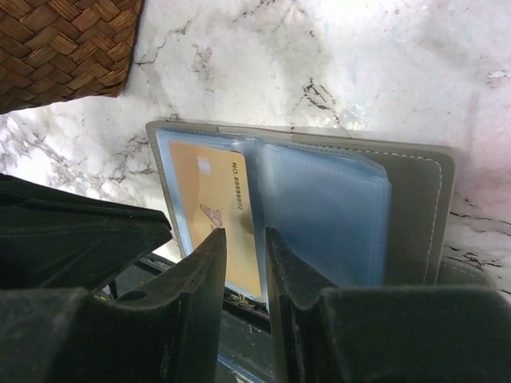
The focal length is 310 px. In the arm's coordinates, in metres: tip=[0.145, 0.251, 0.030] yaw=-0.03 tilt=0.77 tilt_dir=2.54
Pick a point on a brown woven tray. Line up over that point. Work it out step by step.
Brown woven tray: pixel (66, 48)
Spot straight below the gripper: (253, 228)
Gap right in the image ≈ -0.090 m
Gap up in the image ≈ 0.080 m
Image right, in the arm's axes = (cos(yaw), sin(yaw)) = (cos(-0.03), sin(-0.03)) = (1.000, -0.030)
Image up, in the arm's axes = (-sin(yaw), cos(yaw)) = (0.030, 1.000)
Move = gap right * image right + gap up * image up = -0.090 * (1.000, -0.030) + 0.080 * (0.030, 1.000) = (-0.088, 0.083) m
Goal = tip + move = (0.145, 0.251) + (-0.088, 0.083) = (0.057, 0.334) m
Length of the move = sqrt((-0.088)^2 + 0.083^2) = 0.121 m
Lined up to begin with (within 0.02 m)? 0.121 >= 0.02, so no
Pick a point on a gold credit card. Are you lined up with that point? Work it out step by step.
Gold credit card: pixel (210, 175)
Spot straight below the gripper: (253, 228)
Gap right in the image ≈ -0.027 m
Gap up in the image ≈ 0.022 m
Image right, in the arm's axes = (cos(yaw), sin(yaw)) = (cos(-0.03), sin(-0.03)) = (1.000, -0.030)
Image up, in the arm's axes = (-sin(yaw), cos(yaw)) = (0.030, 1.000)
Move = gap right * image right + gap up * image up = -0.027 * (1.000, -0.030) + 0.022 * (0.030, 1.000) = (-0.026, 0.023) m
Goal = tip + move = (0.145, 0.251) + (-0.026, 0.023) = (0.119, 0.274) m
Length of the move = sqrt((-0.026)^2 + 0.023^2) = 0.035 m
Lined up (within 0.02 m)? 0.035 >= 0.02, so no
